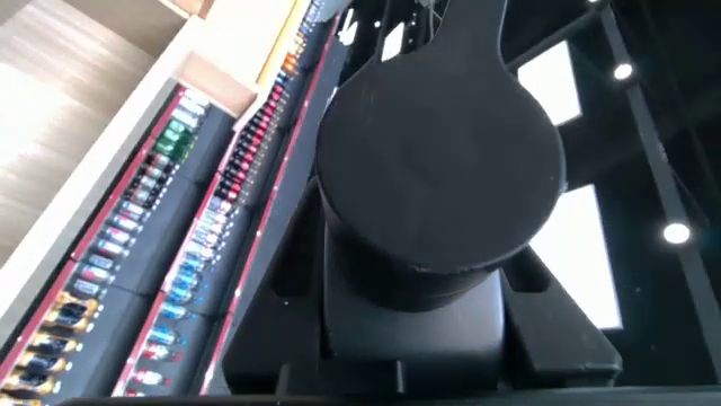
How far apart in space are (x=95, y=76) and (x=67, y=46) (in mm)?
64

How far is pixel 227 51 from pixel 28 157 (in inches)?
20.63

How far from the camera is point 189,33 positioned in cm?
66.4

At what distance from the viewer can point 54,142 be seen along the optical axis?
597 mm

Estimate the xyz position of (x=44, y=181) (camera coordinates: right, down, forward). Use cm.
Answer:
(-48.7, -2.8, 57.1)

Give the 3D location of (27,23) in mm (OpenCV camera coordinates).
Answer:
(-570, -304, 637)

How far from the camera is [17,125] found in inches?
22.58

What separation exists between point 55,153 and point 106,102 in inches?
5.55

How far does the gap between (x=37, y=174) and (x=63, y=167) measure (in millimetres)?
36

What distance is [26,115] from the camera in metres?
0.587

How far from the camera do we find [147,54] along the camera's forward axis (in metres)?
0.775

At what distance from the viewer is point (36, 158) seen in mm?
574

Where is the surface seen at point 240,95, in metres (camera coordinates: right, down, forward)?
(-0.272, -0.242, 0.857)

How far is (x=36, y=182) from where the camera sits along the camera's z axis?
562mm

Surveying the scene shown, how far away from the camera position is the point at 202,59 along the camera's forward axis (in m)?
0.787

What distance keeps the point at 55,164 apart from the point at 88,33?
28.6 centimetres

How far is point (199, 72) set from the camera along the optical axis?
2.671 feet

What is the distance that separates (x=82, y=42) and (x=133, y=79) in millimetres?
98
